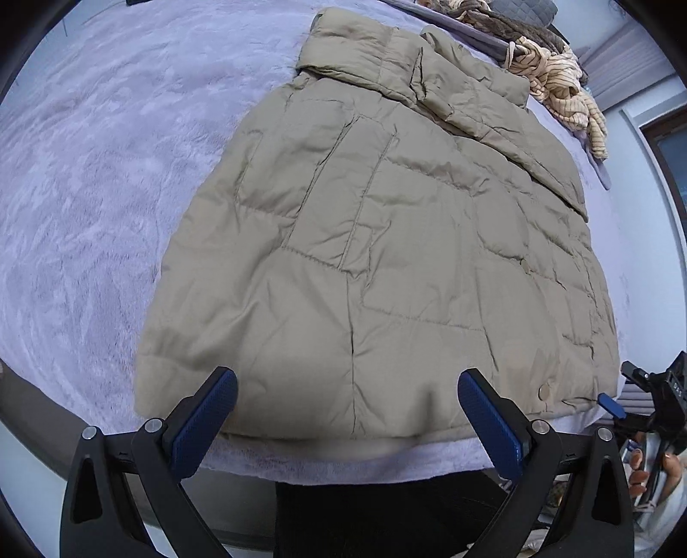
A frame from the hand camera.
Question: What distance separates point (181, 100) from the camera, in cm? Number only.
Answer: 17.4

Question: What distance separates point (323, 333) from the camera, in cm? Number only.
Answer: 13.9

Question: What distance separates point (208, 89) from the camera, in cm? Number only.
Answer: 18.5

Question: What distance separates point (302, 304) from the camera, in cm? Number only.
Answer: 14.2

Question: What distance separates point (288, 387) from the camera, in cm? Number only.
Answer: 12.2

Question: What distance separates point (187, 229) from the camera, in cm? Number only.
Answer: 13.0

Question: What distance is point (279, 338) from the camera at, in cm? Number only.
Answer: 12.9

